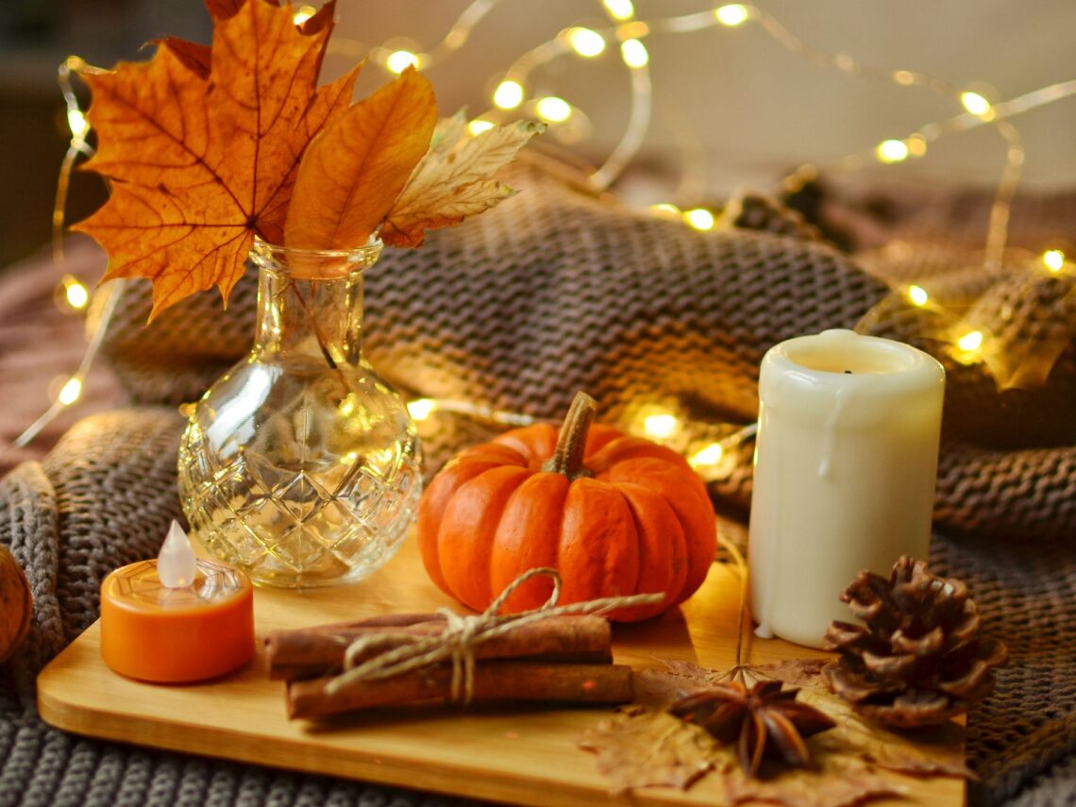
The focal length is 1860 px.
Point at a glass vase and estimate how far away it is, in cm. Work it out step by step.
Position in the image: (301, 433)
Edges: (294, 585), (311, 250)
Size in pixels = √((311 − 294)² + (585 − 250)²) = 335 px
Real size ≈ 9.9 cm
Distance from the camera = focal length × real size / size in pixels = 1860 × 9.9 / 335 = 55.0 cm
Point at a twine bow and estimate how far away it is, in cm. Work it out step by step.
Position in the image: (462, 638)
Edges: (326, 686), (662, 596)
Size in pixels = √((662 − 326)² + (686 − 596)²) = 348 px
Real size ≈ 8.8 cm
Distance from the camera = focal length × real size / size in pixels = 1860 × 8.8 / 348 = 47.0 cm
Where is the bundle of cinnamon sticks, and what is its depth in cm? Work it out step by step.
Position in the image: (492, 675)
Edges: (269, 668), (630, 668)
Size in pixels = 630 − 269 = 361 px
Real size ≈ 9.3 cm
Distance from the camera = focal length × real size / size in pixels = 1860 × 9.3 / 361 = 47.9 cm
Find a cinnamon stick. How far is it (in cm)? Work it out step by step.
Position in the image: (484, 686)
Edges: (287, 697), (630, 677)
Size in pixels = √((630 − 287)² + (697 − 677)²) = 344 px
Real size ≈ 8.8 cm
Distance from the camera = focal length × real size / size in pixels = 1860 × 8.8 / 344 = 47.6 cm
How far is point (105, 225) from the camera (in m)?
0.49
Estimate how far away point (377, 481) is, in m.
0.55
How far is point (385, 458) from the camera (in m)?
0.56
